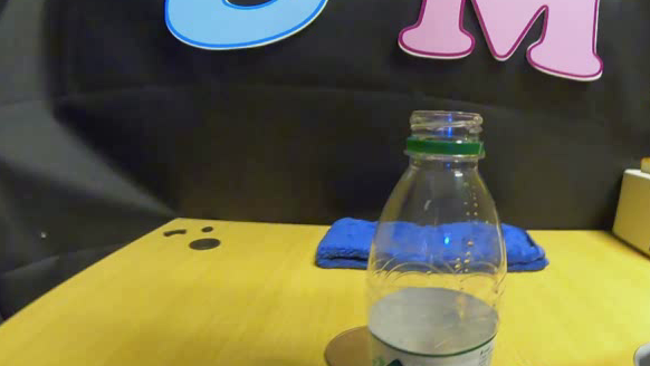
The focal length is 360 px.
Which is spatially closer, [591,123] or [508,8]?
[508,8]

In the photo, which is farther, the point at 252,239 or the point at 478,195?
the point at 252,239

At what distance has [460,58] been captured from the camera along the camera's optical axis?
48.9cm

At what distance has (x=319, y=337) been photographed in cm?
31.3

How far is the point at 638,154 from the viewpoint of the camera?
0.516 metres

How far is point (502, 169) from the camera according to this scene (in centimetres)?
55.7

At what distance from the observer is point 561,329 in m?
0.280

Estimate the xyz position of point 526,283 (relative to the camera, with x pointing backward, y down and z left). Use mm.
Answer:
(-395, 148, -253)

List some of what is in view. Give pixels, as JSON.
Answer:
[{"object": "water bottle", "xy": [436, 298]}]

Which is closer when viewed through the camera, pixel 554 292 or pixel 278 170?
pixel 554 292

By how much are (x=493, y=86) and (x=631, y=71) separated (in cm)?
29.3

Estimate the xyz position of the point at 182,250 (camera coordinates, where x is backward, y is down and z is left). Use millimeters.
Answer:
(-521, 108, 227)

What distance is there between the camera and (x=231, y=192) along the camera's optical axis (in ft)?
2.036

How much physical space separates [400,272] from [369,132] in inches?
17.27

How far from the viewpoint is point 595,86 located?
0.478m

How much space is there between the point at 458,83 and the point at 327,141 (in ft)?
0.736

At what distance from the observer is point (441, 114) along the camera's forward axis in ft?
0.412

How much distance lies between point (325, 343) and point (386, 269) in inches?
8.24
